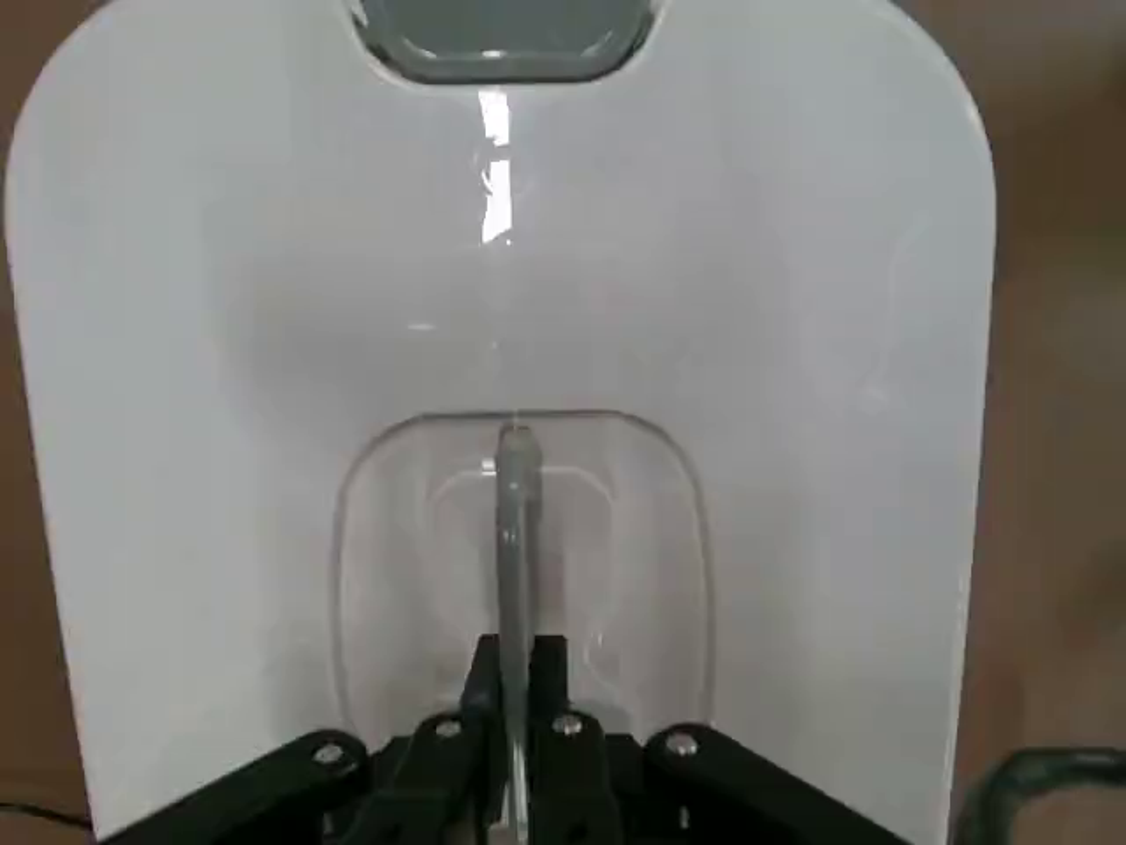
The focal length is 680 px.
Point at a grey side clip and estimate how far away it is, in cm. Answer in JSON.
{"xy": [507, 34], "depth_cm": 14.6}
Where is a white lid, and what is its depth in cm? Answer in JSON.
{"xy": [810, 351], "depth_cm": 16.0}
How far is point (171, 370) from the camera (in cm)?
15.7
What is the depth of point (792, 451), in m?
0.165
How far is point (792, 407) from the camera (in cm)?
16.3
